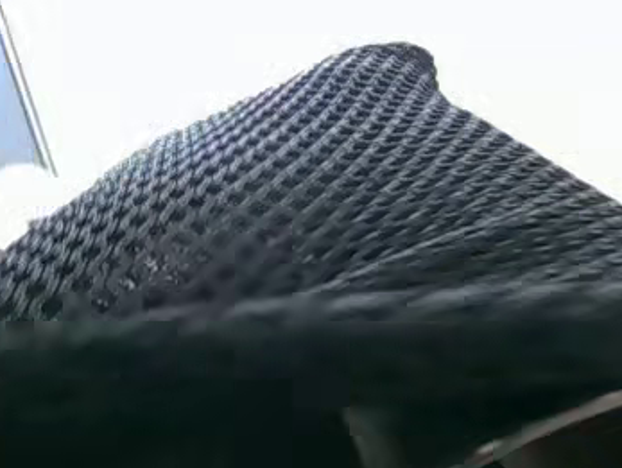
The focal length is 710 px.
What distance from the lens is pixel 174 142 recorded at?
16.2 centimetres

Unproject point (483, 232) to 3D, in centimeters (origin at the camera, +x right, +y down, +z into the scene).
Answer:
(2.3, 0.0, 9.9)

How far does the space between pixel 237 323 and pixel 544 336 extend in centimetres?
3.1

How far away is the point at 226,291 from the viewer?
90 mm

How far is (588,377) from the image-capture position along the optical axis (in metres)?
0.074

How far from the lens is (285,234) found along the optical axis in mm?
106

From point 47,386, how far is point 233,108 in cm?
13.0

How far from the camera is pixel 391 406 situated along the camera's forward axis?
0.235 ft

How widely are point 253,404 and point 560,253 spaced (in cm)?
4.9

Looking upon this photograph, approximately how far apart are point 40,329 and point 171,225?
0.059 m

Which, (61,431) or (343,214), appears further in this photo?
(343,214)

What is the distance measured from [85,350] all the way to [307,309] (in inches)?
0.94

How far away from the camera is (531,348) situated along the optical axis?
0.238 ft

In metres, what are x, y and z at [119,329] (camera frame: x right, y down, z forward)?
(-0.017, 0.008, 0.061)

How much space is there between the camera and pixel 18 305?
10.4 cm

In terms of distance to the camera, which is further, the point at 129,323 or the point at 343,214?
the point at 343,214

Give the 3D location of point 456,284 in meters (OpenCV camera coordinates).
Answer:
(0.016, 0.006, 0.082)

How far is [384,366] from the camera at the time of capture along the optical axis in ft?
0.229

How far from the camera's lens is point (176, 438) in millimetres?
58
